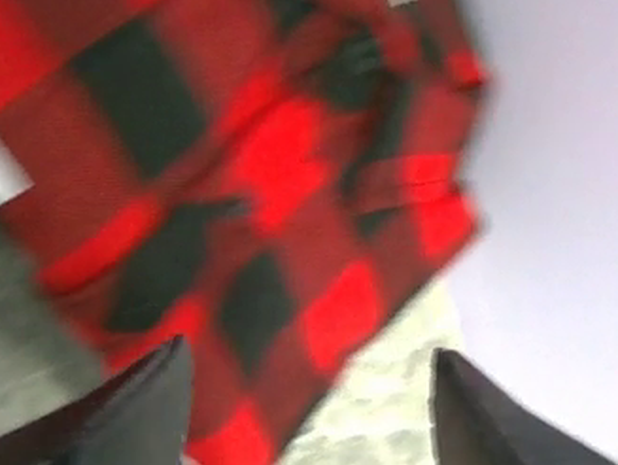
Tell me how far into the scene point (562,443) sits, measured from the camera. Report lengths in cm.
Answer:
9.2
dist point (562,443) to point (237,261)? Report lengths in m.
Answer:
0.166
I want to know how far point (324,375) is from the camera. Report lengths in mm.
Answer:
301
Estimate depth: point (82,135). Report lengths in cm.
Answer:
20.1
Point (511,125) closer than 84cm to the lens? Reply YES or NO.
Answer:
YES
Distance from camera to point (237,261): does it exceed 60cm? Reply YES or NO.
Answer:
NO
